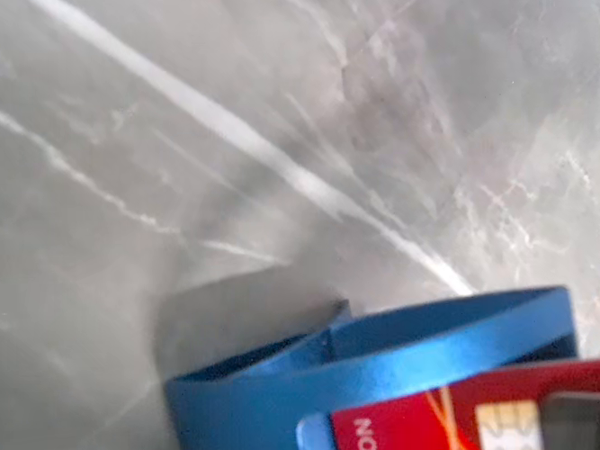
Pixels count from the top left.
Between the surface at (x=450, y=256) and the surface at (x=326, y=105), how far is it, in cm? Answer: approximately 4.6 centimetres
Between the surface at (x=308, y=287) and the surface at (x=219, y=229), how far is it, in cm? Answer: approximately 2.1 centimetres
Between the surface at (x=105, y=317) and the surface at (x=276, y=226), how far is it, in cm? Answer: approximately 3.4 centimetres
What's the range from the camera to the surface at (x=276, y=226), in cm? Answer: approximately 10.6 centimetres
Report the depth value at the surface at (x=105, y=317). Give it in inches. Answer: approximately 3.3 inches
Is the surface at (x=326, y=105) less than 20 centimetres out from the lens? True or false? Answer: true
